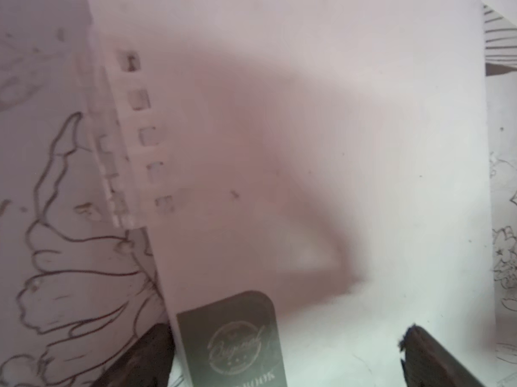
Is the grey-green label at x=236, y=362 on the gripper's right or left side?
left
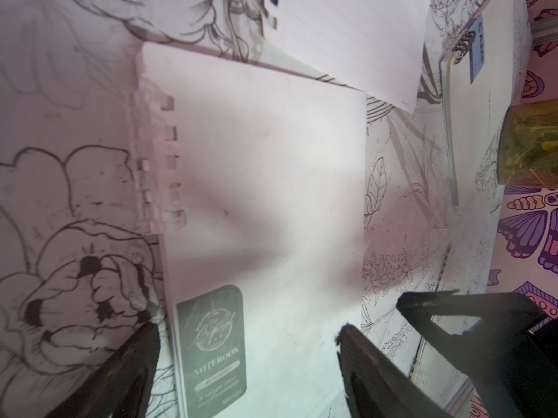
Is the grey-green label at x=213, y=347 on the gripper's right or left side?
left
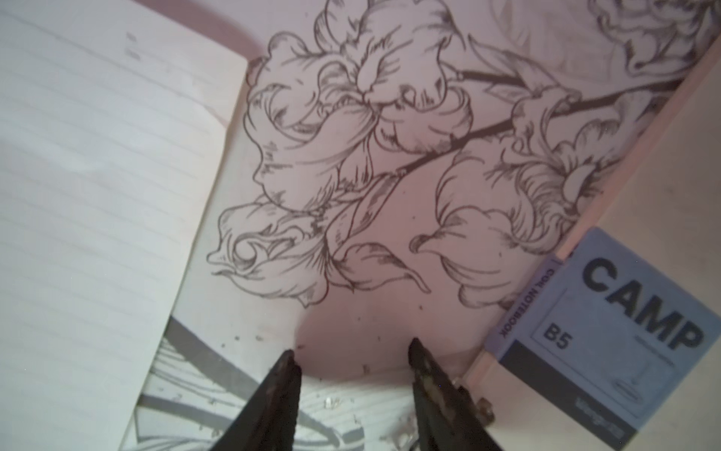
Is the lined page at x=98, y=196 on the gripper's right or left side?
left
